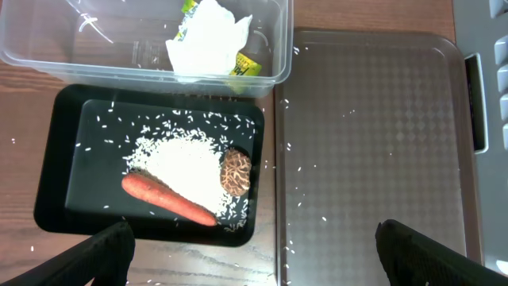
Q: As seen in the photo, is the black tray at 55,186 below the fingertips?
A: No.
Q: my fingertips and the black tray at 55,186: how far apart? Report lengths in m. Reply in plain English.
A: The fingertips are 0.360 metres from the black tray at 55,186.
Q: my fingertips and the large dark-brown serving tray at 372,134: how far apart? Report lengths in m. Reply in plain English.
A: The fingertips are 0.346 metres from the large dark-brown serving tray at 372,134.
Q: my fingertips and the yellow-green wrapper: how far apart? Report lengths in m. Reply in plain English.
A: The fingertips are 0.321 metres from the yellow-green wrapper.
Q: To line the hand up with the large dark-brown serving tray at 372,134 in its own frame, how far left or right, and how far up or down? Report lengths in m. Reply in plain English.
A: In the gripper's frame, pointing the fingers straight at the large dark-brown serving tray at 372,134 calls for a shift of 0.177 metres right and 0.087 metres down.
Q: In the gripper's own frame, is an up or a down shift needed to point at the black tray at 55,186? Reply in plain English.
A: In gripper coordinates, the vertical direction toward the black tray at 55,186 is down.
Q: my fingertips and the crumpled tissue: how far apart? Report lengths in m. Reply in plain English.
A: The fingertips are 0.299 metres from the crumpled tissue.
